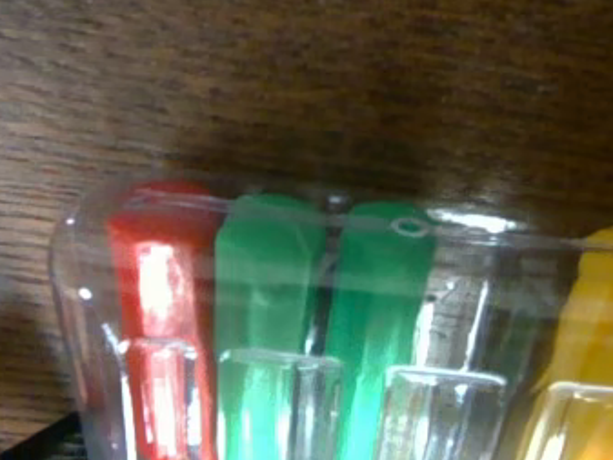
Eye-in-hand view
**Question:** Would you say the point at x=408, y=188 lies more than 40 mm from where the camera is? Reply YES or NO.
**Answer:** YES

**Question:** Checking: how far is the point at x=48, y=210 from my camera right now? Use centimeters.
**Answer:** 8.1

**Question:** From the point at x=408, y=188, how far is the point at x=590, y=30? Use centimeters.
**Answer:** 2.8

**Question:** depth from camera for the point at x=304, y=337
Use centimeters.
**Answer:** 6.3

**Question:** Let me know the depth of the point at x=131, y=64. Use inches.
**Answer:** 2.7

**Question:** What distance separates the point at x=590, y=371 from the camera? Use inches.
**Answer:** 2.4

